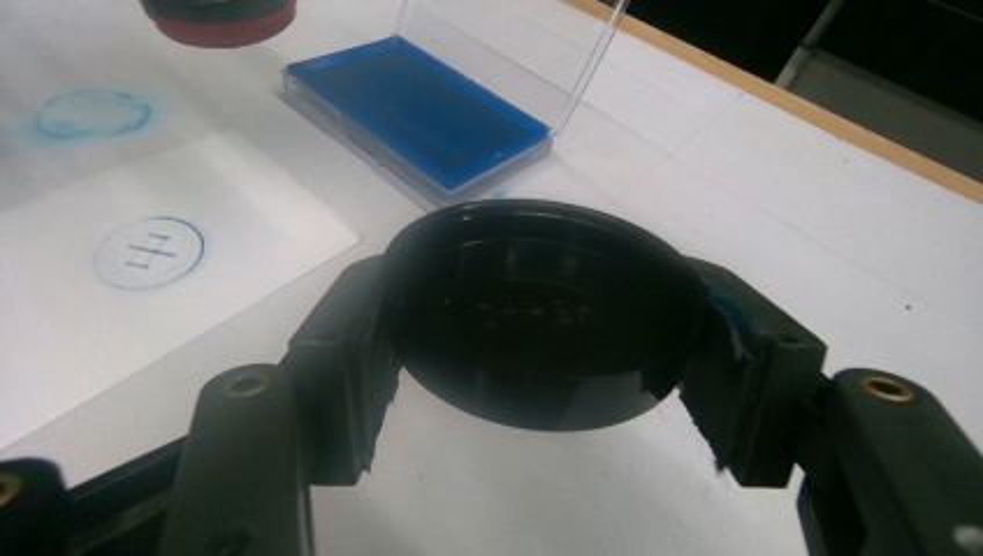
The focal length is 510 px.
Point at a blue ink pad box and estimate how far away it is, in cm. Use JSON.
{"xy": [404, 93], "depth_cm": 29.0}
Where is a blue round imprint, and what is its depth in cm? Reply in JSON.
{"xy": [93, 112], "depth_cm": 25.5}
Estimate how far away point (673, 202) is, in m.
0.292
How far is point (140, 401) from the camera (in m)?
0.165
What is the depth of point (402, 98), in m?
0.286
